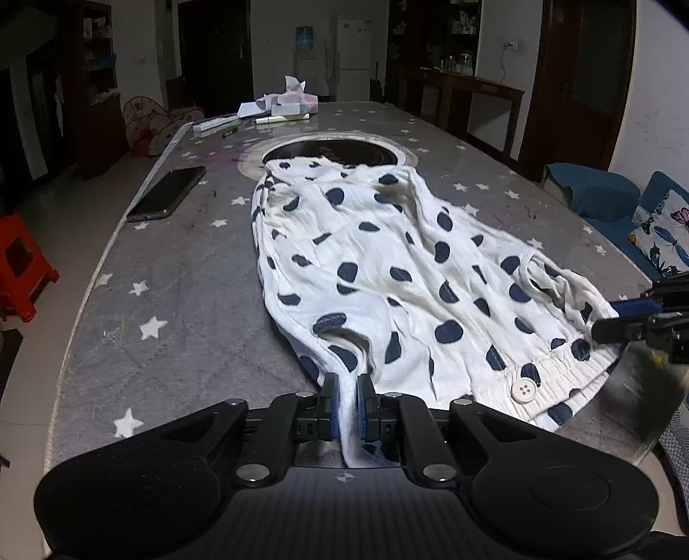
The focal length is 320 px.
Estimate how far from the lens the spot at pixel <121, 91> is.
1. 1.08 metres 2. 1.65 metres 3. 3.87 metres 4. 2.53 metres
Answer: 4
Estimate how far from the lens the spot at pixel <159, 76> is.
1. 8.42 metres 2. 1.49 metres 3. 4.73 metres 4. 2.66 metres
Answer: 4
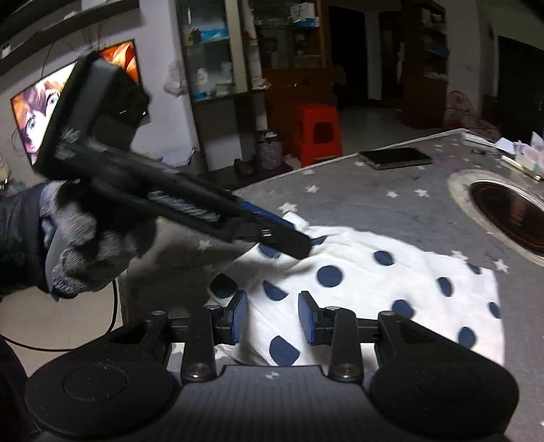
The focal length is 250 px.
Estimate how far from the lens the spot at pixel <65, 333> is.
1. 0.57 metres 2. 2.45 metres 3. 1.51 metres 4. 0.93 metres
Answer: 4
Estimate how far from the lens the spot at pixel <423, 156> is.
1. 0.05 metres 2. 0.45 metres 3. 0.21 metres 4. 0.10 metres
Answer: 2
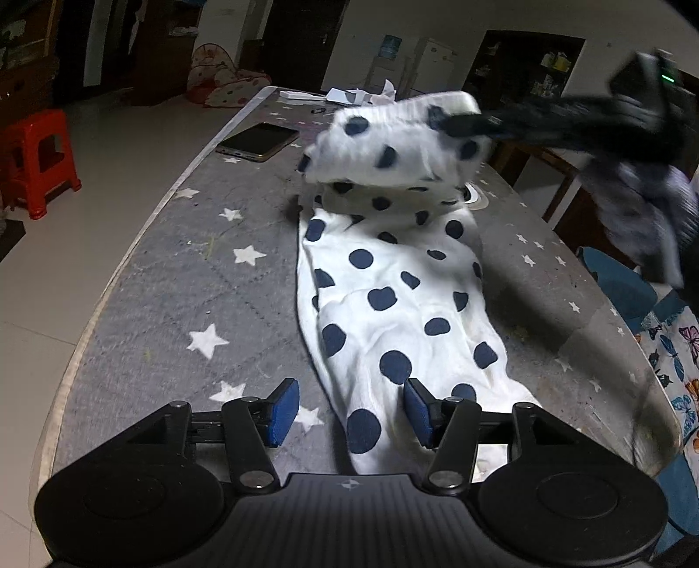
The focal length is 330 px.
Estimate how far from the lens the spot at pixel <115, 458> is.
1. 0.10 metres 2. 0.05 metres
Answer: 2
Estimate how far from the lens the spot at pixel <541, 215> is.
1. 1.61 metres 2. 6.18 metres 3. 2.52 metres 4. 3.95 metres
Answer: 3
